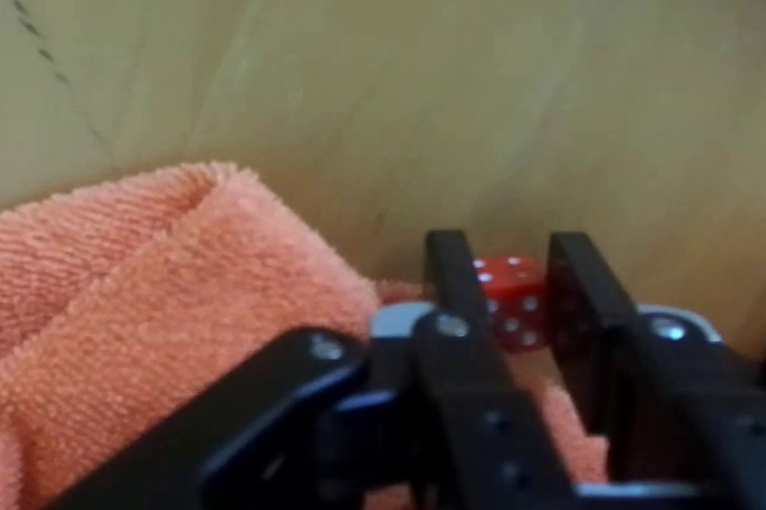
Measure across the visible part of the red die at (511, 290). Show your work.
Physical span ~ 1.9 cm
Edges: (507, 256), (519, 352)
Span in pixels = sqrt((519 - 507)**2 + (352 - 256)**2) = 97 px
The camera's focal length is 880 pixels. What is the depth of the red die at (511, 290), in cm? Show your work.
Distance from the camera = focal length * physical span / span in pixels = 880 * 1.9 / 97 = 17.2 cm
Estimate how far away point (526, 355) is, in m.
0.18
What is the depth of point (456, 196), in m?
0.17
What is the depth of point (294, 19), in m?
0.16
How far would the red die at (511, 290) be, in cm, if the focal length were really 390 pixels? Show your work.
Distance from the camera = focal length * physical span / span in pixels = 390 * 1.9 / 97 = 7.6 cm
